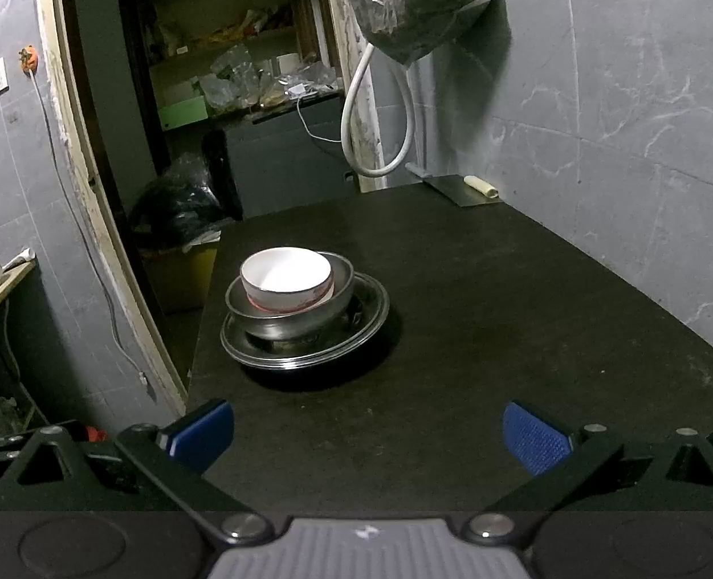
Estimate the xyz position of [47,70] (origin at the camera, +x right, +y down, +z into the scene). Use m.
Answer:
(-0.783, -0.555, 0.750)

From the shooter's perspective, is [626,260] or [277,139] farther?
[277,139]

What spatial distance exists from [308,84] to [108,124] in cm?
104.6

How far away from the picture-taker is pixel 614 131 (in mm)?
388

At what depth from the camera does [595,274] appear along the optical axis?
0.452 meters

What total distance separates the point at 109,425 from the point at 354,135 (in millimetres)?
1228

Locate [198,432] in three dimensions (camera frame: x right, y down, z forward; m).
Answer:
(-0.043, 0.038, 0.104)

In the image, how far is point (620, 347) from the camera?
1.104 feet

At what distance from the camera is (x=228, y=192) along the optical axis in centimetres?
194.1

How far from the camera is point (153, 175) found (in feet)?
6.721

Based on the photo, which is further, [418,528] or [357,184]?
[357,184]

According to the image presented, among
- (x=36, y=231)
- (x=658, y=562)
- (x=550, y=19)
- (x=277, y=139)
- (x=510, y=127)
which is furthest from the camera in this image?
(x=277, y=139)

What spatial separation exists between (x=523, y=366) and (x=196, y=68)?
7.410 ft

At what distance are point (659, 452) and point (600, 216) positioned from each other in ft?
1.553

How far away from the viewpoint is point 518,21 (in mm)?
480

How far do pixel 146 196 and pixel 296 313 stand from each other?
1.836m

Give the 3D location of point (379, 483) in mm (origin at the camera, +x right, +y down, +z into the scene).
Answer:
(15, 132, 268)

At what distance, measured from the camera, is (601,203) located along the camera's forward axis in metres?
0.450

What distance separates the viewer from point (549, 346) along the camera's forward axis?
36.0cm

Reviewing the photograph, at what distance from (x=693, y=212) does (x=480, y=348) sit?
0.837 ft

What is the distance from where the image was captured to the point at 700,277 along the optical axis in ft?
1.038

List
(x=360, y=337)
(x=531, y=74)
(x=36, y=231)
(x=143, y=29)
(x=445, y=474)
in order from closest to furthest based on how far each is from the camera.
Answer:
(x=445, y=474), (x=360, y=337), (x=531, y=74), (x=36, y=231), (x=143, y=29)

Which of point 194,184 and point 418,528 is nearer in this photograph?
point 418,528
